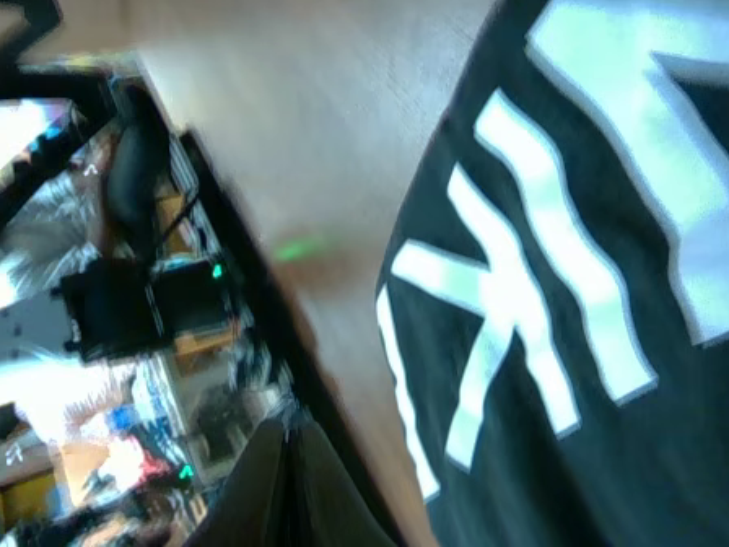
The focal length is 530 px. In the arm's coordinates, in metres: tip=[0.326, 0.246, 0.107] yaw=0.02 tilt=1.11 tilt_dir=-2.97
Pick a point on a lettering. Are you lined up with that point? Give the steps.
Lettering: pixel (586, 271)
Spot straight below the gripper: (615, 310)
Offset right in the image ≈ -0.011 m
Offset up in the image ≈ 0.004 m
Image right, in the arm's axes = (cos(yaw), sin(yaw)) = (cos(0.02), sin(0.02)) = (1.000, 0.020)
Image up, in the arm's axes = (-sin(yaw), cos(yaw)) = (-0.020, 1.000)
Move = offset right × image right + offset up × image up = -0.011 × (1.000, 0.020) + 0.004 × (-0.020, 1.000) = (-0.011, 0.004) m
Goal = tip + move = (0.326, 0.246) + (-0.011, 0.004) = (0.315, 0.250) m
Length of the move = √((-0.011)² + 0.004²) = 0.012 m
Lined up (within 0.02 m)? 0.012 < 0.02, so yes
